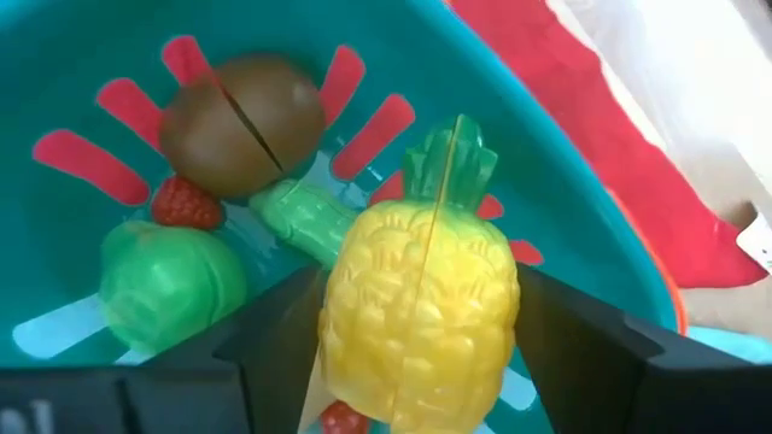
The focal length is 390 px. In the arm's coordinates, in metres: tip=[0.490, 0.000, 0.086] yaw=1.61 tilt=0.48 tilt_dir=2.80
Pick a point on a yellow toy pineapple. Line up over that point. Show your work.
Yellow toy pineapple: pixel (416, 318)
Spot straight below the gripper: (423, 281)
Offset right in the picture ≈ -0.008 m
Offset up in the picture ≈ -0.007 m
Picture right, in the arm's axes = (cos(yaw), sin(yaw)) = (cos(1.61), sin(1.61)) = (-0.039, 0.999)
Picture up, in the arm's axes = (-sin(yaw), cos(yaw)) = (-0.999, -0.039)
Move = offset right * picture right + offset up * picture up = -0.008 * (-0.039, 0.999) + (-0.007) * (-0.999, -0.039) = (0.007, -0.008) m
New position = tip + move = (0.490, 0.000) + (0.007, -0.008) = (0.497, -0.008) m
Distance to move = sqrt(0.007^2 + (-0.008)^2) = 0.011 m
Lined up to begin with (within 0.02 m)? 0.011 < 0.02, so yes
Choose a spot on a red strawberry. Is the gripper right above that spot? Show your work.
Red strawberry: pixel (186, 206)
Spot straight below the gripper: (423, 281)
Offset right in the picture ≈ -0.084 m
Offset up in the picture ≈ 0.026 m
Picture right, in the arm's axes = (cos(yaw), sin(yaw)) = (cos(1.61), sin(1.61)) = (-0.039, 0.999)
Picture up, in the arm's axes = (-sin(yaw), cos(yaw)) = (-0.999, -0.039)
Move = offset right * picture right + offset up * picture up = -0.084 * (-0.039, 0.999) + 0.026 * (-0.999, -0.039) = (-0.023, -0.085) m
New position = tip + move = (0.490, 0.000) + (-0.023, -0.085) = (0.467, -0.085) m
Distance to move = sqrt((-0.023)^2 + (-0.085)^2) = 0.088 m
Lined up (within 0.02 m)? 0.088 >= 0.02, so no
